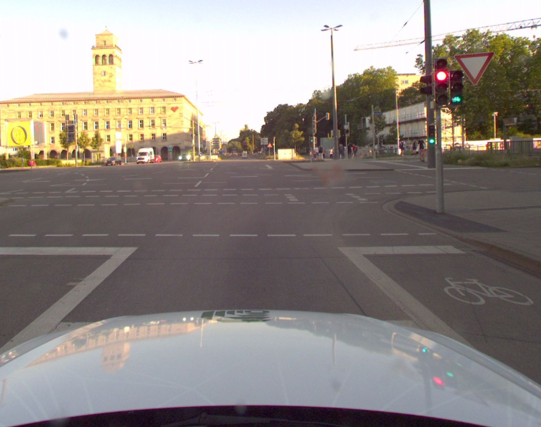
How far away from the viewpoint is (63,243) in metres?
6.94

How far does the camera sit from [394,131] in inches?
2840

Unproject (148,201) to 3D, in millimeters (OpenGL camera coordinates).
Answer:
(-3854, 388, -12793)

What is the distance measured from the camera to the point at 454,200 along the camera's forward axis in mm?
12500

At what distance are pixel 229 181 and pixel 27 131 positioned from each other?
66968mm

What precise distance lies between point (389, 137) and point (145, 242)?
70233 mm

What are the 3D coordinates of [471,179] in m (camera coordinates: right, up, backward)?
(8.31, 1.50, -18.46)

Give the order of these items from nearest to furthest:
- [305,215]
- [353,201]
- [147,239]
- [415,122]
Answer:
[147,239] < [305,215] < [353,201] < [415,122]

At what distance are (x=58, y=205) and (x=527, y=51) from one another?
85.9 m

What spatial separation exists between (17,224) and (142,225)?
9.19 feet

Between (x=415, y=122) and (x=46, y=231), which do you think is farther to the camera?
(x=415, y=122)

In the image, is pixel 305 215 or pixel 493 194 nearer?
pixel 305 215

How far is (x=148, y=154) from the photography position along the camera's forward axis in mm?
68914

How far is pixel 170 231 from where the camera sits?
8145 mm

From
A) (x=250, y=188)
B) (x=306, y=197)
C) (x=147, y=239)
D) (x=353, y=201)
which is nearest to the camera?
(x=147, y=239)

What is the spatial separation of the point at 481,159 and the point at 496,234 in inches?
849

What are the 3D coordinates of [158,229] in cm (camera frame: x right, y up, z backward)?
(-227, -30, -830)

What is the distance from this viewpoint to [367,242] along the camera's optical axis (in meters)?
7.35

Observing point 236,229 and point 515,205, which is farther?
point 515,205

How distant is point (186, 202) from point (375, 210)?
529 cm

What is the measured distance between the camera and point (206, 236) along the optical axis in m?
7.73

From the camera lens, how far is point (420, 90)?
33.8 feet

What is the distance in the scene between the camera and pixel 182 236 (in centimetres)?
760
